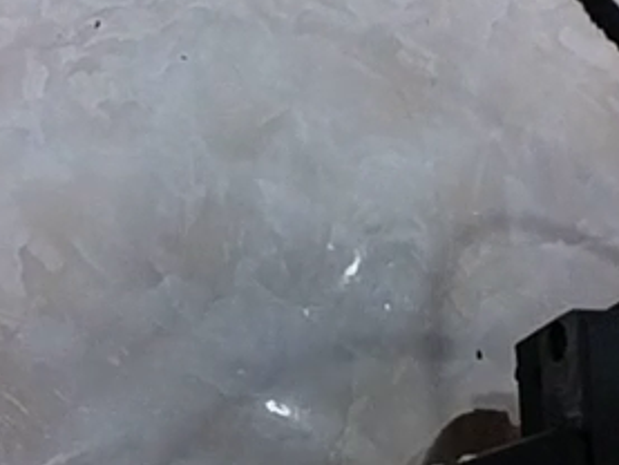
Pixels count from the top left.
What is the true 3D distance from point 494,325 to point 267,394? 7.5 cm
Give me the range from the camera to point 267,394. 20.8 cm
Work out which of point 537,27 and point 494,325 is closer to the camera. point 494,325
Need depth of point 401,264 from the camera. 23.5 cm
